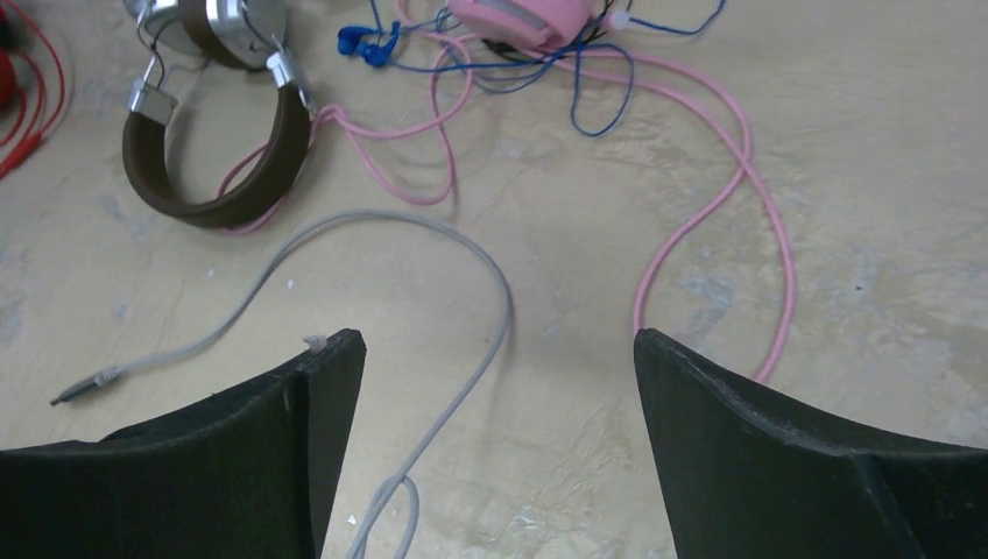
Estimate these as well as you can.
Prompt: To drag the brown headphones seen at (x=207, y=28) toward the middle of the image, which side of it do you hold, right or left?
Response: Right

Prompt: With only rightward moves allowed in the camera's view, which of the brown headphones seen at (x=207, y=28) or the pink headphones seen at (x=529, y=23) should be moved to close the gap between them?
Response: The brown headphones

